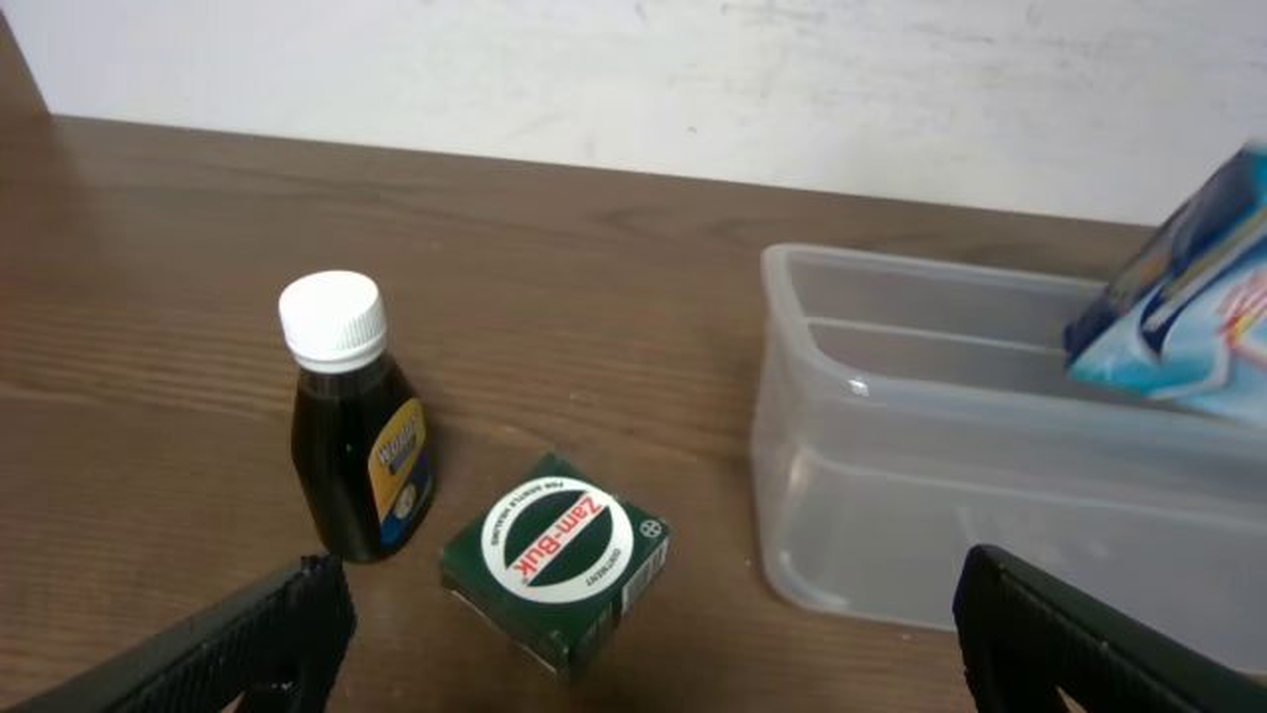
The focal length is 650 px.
Prompt: Tell me the x, y and z of the bottle as seen from the camera, in meters, with x right, y down, z forward.
Response: [-0.094, 0.024, 0.215]

